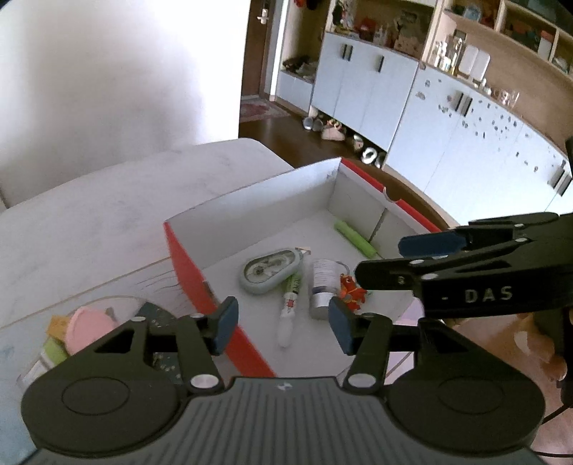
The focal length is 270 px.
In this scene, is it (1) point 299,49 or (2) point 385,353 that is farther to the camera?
(1) point 299,49

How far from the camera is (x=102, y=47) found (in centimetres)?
63.8

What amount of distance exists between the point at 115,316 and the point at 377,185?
15.90 inches

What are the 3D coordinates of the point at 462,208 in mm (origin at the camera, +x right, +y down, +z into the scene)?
(1232, -167, 1507)

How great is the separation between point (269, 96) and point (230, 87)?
190.0 cm

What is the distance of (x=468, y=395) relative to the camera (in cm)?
4.2

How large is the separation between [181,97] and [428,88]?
151.2 cm

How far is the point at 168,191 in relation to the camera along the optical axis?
438mm

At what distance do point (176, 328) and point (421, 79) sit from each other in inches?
77.09

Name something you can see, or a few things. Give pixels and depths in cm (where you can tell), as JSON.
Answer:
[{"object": "green stick", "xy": [355, 238], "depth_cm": 40.6}, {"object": "slim white-and-green tube", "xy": [289, 307], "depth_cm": 31.2}, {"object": "pale green correction-tape dispenser", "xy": [269, 270], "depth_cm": 33.4}, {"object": "silver cap", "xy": [321, 288], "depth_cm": 31.7}, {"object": "open white box", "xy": [271, 200], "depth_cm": 35.6}, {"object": "clear container", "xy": [126, 306]}]

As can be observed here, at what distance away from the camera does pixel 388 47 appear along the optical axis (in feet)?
5.412

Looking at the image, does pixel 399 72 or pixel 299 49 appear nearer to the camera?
pixel 399 72

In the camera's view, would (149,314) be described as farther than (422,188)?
No

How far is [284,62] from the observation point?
8.130 feet

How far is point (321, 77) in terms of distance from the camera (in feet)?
6.955

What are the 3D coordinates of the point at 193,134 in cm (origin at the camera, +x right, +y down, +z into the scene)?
(-40.5, -45.3, 112.2)

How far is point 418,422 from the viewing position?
40 millimetres

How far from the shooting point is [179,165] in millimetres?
488
